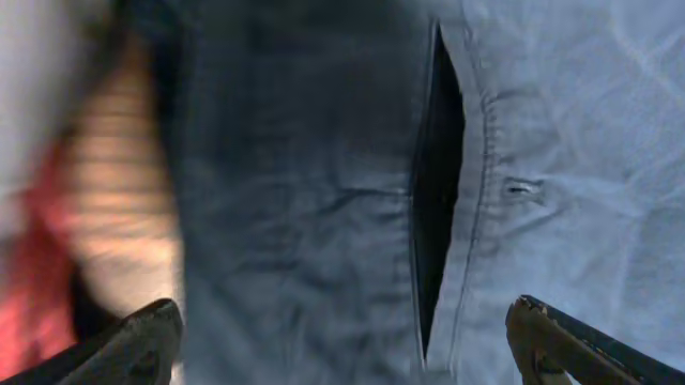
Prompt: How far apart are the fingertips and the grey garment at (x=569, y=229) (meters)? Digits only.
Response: 0.162

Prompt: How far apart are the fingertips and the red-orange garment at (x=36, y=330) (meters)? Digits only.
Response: 0.110

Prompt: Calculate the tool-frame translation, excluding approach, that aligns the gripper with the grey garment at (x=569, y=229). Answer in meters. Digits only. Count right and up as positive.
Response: 0.127, -0.032

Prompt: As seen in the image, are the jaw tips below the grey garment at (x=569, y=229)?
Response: yes

